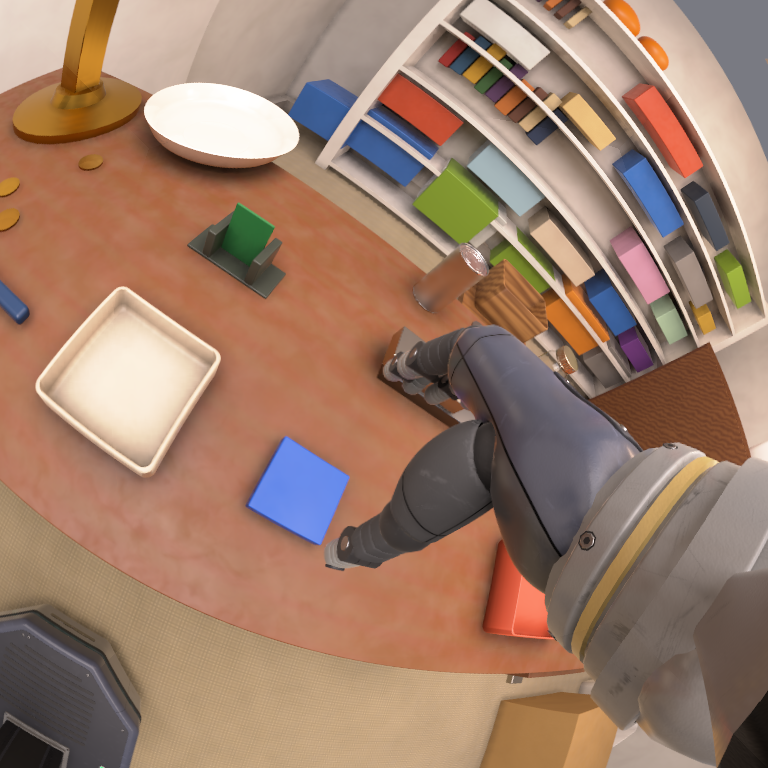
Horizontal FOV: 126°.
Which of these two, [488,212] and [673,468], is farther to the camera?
[488,212]

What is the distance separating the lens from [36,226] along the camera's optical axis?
260mm

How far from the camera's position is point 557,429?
0.076 meters

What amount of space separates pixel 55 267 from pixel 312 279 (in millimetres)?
373

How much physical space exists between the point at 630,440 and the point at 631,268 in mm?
2614

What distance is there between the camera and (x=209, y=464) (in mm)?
323

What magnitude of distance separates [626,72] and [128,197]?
2.561m

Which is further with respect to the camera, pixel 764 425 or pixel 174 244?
pixel 764 425

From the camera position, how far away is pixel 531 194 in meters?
1.817

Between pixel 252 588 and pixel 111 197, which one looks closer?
pixel 252 588

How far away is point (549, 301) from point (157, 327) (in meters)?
2.630

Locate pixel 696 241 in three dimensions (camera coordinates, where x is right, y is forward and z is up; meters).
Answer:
(2.151, 1.564, 0.981)

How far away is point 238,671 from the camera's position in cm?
75.6

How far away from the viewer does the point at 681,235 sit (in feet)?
5.769

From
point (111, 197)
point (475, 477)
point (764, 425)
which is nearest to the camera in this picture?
point (475, 477)

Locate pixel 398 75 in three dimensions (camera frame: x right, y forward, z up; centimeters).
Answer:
(8.3, 144.0, 176.5)

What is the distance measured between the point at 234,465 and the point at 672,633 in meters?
0.372

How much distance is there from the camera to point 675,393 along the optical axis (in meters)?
1.956

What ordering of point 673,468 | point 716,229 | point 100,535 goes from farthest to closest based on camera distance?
point 716,229, point 100,535, point 673,468

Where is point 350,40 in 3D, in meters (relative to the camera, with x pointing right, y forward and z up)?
(-0.238, 1.604, 2.438)

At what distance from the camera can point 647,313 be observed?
236.8 centimetres

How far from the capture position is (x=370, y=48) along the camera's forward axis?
163.8 cm

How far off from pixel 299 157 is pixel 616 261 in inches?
95.53
